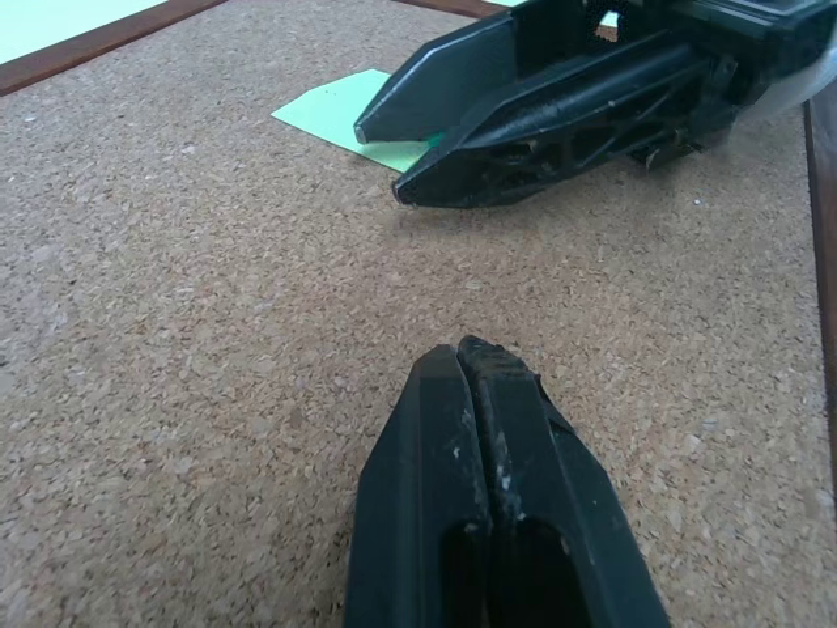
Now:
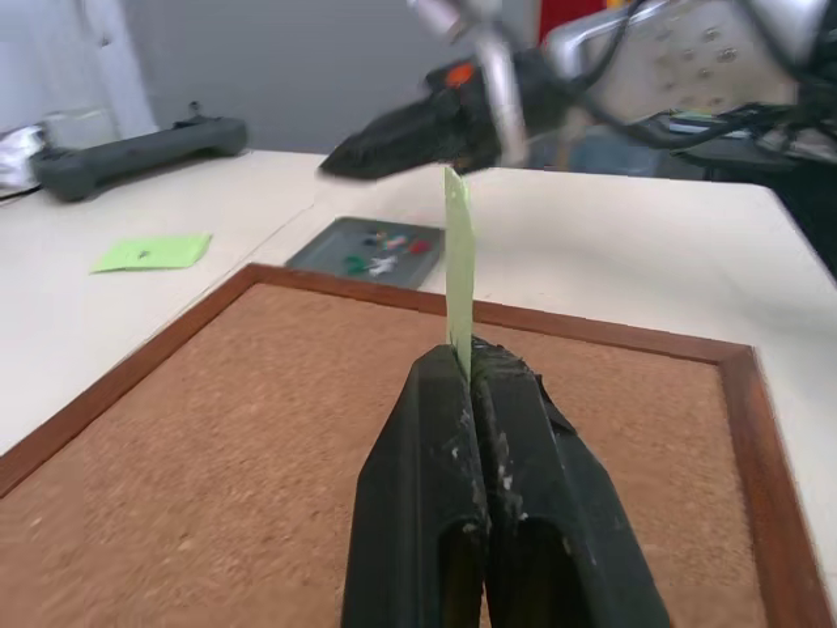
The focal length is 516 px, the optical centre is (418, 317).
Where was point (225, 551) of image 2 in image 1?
[229, 158]
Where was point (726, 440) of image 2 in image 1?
[794, 142]
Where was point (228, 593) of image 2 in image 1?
[230, 185]
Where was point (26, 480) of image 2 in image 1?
[17, 92]
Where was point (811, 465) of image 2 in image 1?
out of view
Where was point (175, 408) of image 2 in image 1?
[182, 58]
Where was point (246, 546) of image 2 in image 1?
[252, 157]
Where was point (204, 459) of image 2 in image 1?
[211, 95]
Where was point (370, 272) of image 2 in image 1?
out of view
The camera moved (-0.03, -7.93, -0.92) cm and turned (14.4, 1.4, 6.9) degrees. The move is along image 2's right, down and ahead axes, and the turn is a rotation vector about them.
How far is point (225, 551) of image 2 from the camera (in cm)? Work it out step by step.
Match in image 1: (229, 158)
Lens distortion: small
With the camera's turn undone = (229, 158) rotated by (-14.4, -1.4, -6.9) degrees = (213, 315)
Shift in y = 315 - 551 = -236 px
Pixels from centre = 315 - 317 = -2 px
Depth = (focal length * move down - pixels from centre * move ahead) / shift = (516 * (-7.93) - (-2) * (-0.92)) / (-236) = (-4091.88 - 1.84) / (-236) = -4093.72 / (-236) = 17.3 cm
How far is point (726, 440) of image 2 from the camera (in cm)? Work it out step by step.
Match in image 1: (794, 142)
Lens distortion: small
With the camera's turn undone = (794, 142) rotated by (-14.4, -1.4, -6.9) degrees = (739, 240)
Shift in y = 240 - 440 = -200 px
Pixels from centre = 240 - 317 = -77 px
Depth = (focal length * move down - pixels from centre * move ahead) / shift = (516 * (-7.93) - (-77) * (-0.92)) / (-200) = (-4091.88 - 70.84) / (-200) = -4162.72 / (-200) = 20.8 cm
